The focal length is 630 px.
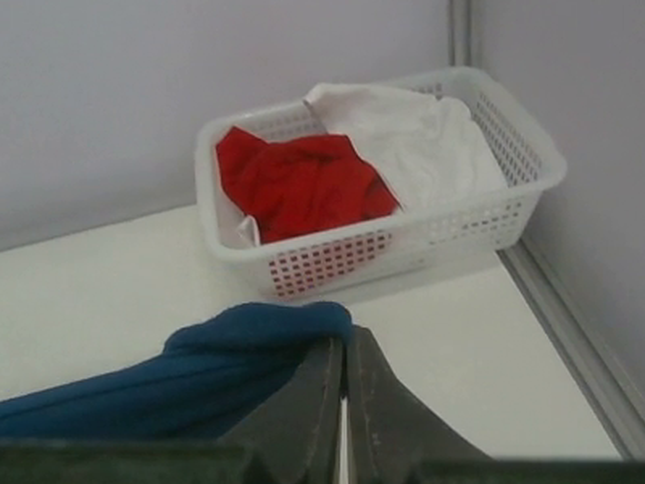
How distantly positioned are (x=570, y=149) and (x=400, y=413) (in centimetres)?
55.1

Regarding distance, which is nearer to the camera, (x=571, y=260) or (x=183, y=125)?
(x=571, y=260)

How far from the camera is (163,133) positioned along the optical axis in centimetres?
77.9

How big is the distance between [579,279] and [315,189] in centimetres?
28.9

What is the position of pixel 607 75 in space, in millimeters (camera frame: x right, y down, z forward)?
(225, -132, 492)

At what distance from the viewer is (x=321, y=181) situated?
698 millimetres

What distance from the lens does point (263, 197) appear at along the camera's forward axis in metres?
0.686

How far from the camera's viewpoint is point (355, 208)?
0.668 metres

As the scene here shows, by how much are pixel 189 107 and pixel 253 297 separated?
0.257 m

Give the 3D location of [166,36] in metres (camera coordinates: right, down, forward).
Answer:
(-0.172, -0.227, 0.713)

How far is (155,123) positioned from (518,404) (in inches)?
20.66

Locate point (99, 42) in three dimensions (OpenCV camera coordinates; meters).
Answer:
(-0.243, -0.217, 0.704)

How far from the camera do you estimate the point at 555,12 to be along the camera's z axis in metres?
0.553

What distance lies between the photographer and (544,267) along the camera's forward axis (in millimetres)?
652

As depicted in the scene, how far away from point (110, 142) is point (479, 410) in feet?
1.747

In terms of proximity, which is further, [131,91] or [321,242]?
[131,91]

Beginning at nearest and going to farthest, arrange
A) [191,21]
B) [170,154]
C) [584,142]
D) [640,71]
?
[640,71] → [584,142] → [191,21] → [170,154]

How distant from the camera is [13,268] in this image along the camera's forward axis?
0.770 m

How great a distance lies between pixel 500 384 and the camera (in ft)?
1.742

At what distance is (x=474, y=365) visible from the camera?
0.551 metres

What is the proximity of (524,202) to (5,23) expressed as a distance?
56.3 cm

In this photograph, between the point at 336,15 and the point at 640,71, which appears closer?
the point at 640,71

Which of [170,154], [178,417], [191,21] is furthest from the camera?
[170,154]
